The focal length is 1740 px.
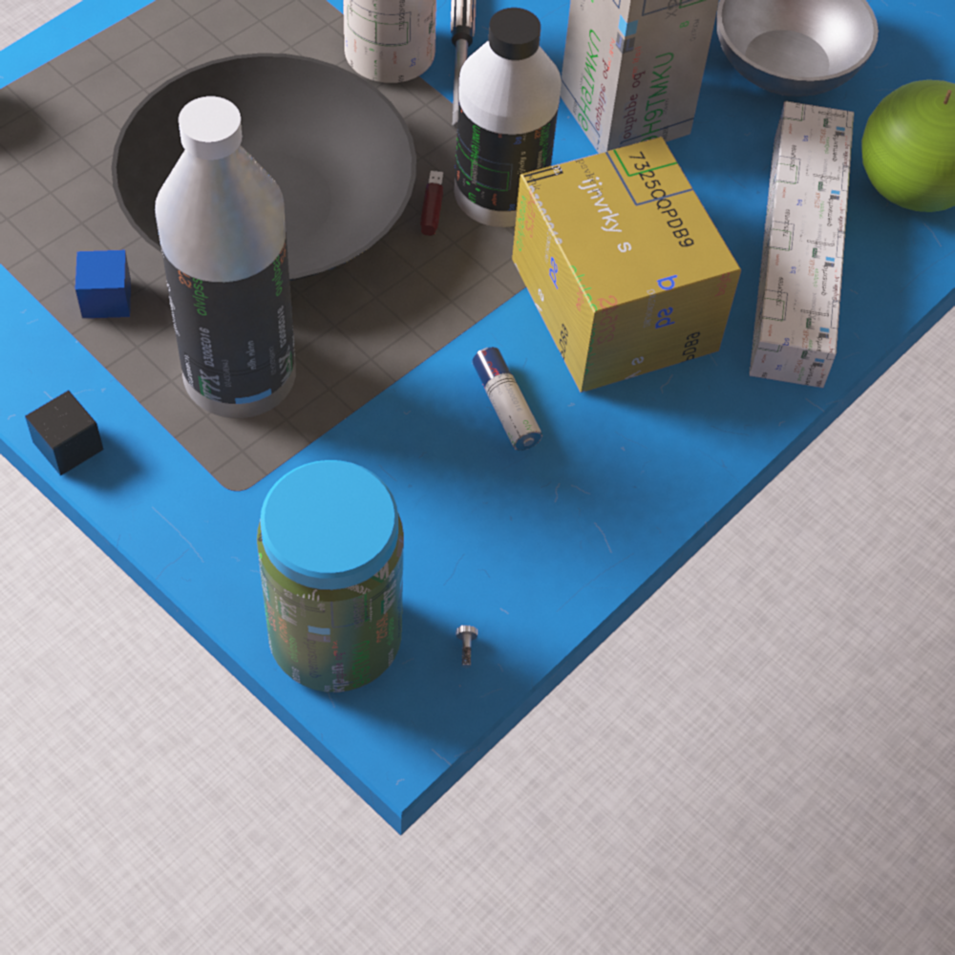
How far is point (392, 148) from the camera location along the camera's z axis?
1106mm

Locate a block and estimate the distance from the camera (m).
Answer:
[64, 433], 0.980 m

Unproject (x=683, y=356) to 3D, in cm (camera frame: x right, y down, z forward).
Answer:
(12.5, -7.3, 105.6)

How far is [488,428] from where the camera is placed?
1031 mm

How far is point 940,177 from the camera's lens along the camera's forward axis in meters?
1.082

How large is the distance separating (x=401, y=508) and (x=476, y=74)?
0.261 m

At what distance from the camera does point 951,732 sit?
1.955 meters

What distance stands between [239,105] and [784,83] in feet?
1.173

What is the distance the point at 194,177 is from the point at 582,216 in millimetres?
246

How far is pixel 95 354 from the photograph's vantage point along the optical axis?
104.5 centimetres

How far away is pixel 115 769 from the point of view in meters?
1.885

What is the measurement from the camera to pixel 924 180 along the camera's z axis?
1086 mm

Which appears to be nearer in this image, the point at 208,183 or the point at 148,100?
the point at 208,183

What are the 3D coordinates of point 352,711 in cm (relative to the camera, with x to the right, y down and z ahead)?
(-6.6, 12.5, 93.0)

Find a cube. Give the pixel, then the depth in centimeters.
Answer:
(103,284), 103.7 centimeters

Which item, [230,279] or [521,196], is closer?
[230,279]

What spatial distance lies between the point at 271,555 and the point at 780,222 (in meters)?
0.422

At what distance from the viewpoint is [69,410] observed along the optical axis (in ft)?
3.243
